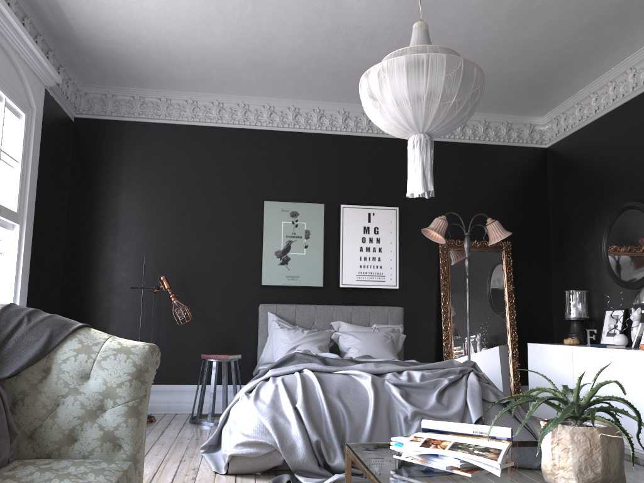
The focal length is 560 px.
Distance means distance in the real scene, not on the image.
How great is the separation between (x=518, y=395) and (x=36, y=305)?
5340 millimetres

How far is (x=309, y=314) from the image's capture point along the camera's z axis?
266 inches

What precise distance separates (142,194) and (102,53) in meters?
1.66

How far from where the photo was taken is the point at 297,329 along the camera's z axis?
20.8 ft

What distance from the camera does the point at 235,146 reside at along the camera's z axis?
7.05m

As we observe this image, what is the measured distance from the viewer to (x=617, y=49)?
5711mm

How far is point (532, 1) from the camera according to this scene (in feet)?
16.1

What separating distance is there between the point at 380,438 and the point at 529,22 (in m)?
4.02

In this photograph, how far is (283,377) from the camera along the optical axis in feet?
14.3

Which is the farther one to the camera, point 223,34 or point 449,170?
point 449,170

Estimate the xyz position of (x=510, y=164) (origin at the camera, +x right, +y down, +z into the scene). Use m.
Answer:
(2.55, -1.19, 7.55)

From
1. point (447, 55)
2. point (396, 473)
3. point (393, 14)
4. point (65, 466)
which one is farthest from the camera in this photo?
point (393, 14)

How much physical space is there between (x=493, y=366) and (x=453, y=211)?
2048 millimetres

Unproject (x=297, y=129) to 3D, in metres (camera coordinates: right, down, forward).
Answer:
(-0.32, -1.58, 7.16)

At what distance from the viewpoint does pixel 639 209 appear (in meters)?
5.76

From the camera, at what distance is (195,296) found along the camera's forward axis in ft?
22.1

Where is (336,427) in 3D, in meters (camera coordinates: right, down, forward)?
(0.10, 1.26, 3.99)

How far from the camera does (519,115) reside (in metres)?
7.52

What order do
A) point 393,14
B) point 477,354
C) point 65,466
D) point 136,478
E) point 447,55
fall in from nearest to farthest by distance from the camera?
point 65,466
point 136,478
point 447,55
point 393,14
point 477,354

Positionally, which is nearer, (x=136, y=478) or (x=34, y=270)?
(x=136, y=478)

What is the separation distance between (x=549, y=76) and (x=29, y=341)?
5.96 metres

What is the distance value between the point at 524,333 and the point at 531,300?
17.2 inches

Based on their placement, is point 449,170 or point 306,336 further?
point 449,170
